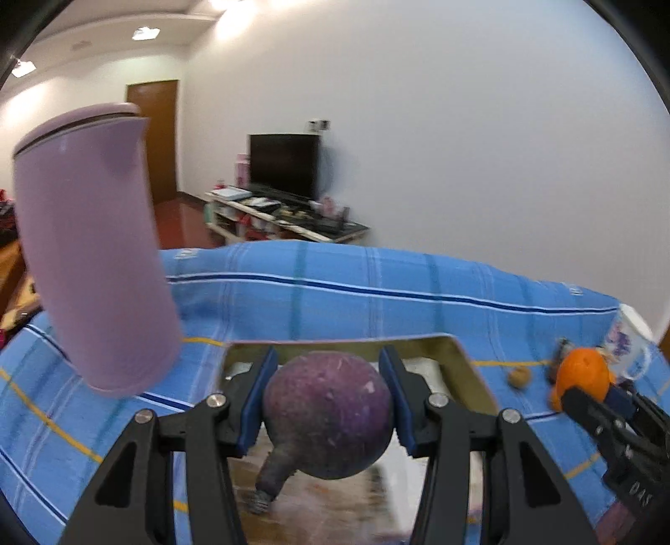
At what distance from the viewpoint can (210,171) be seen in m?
2.64

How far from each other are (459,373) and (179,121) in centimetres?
444.6

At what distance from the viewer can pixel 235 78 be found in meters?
1.81

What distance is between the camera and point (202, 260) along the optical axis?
0.28 metres

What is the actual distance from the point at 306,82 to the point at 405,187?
1.08 meters

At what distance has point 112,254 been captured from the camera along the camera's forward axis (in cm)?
12.6

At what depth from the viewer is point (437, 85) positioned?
0.92 metres

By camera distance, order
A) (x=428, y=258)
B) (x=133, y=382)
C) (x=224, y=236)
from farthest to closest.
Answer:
(x=224, y=236)
(x=428, y=258)
(x=133, y=382)

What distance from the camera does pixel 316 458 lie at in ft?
0.23

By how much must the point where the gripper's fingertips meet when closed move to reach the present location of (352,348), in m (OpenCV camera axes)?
(0.019, 0.014, 0.069)

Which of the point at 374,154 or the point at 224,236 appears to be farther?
the point at 224,236

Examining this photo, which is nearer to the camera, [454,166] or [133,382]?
[133,382]

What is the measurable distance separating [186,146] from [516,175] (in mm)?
3885

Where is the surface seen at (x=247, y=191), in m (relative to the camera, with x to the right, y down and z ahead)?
(-0.672, -0.788, 1.947)

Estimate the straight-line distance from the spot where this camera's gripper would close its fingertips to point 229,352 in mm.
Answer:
84

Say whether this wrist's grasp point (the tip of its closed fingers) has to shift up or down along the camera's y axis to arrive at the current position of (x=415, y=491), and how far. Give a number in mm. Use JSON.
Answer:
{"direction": "down", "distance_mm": 106}

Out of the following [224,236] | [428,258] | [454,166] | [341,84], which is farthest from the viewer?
[224,236]

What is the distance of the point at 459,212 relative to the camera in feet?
3.76

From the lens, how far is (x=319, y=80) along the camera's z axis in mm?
1320

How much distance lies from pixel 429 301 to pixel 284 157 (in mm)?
1681

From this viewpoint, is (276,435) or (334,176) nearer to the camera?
(276,435)

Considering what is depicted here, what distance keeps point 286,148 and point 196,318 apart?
164.3 centimetres

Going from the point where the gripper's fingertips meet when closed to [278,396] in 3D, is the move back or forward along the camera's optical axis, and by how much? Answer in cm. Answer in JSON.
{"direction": "back", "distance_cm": 5.1}

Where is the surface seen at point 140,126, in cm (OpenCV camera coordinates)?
(-12.2, -10.4, 10.7)

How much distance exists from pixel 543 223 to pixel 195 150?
370.7 cm

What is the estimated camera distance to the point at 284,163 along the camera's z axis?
5.340 ft

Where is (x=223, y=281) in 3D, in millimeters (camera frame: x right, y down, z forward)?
(-114, -6, 263)
